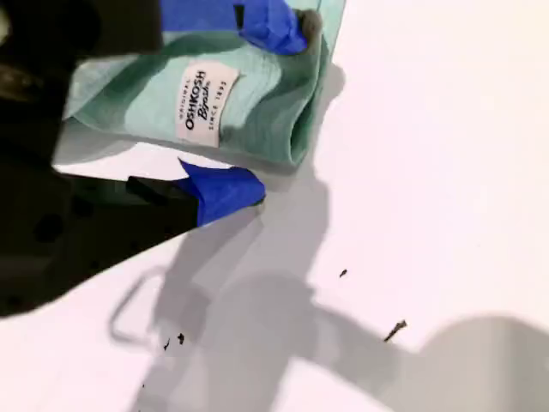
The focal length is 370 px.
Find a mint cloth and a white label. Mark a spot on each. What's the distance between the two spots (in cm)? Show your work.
Mint cloth: pixel (268, 116), depth ≈ 10.3 cm
White label: pixel (208, 81), depth ≈ 10.9 cm
Difference across the image ≈ 2.2 cm
Depth difference = 10.9 − 10.3 = 0.6 cm
Distance = √(difference across the image² + depth difference²) = √(2.2² + 0.6²) = 2.3 cm
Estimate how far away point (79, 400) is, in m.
0.14
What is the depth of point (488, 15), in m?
0.09
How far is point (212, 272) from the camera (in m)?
0.12
